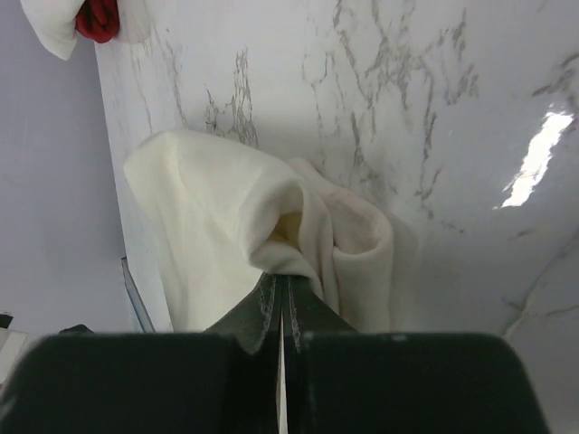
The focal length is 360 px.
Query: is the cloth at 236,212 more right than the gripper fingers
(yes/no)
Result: no
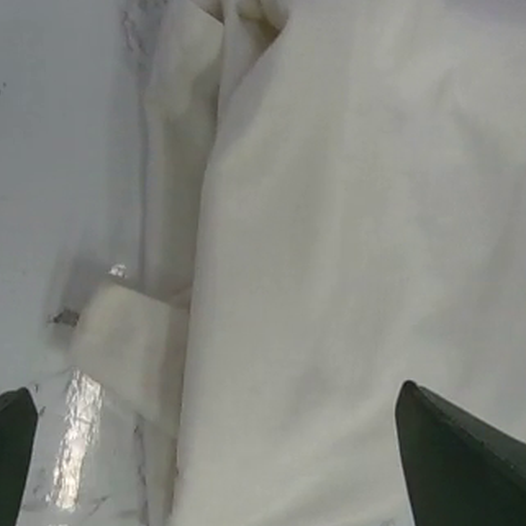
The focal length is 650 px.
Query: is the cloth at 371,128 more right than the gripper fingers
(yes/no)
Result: yes
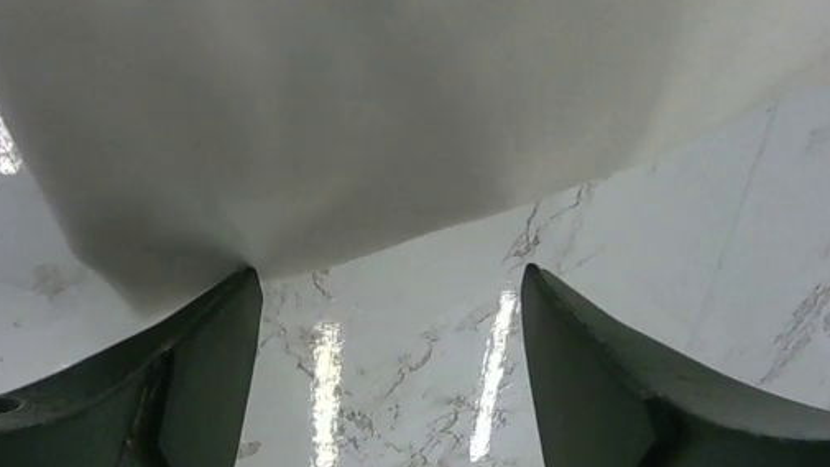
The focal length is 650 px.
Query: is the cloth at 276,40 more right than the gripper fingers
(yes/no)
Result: no
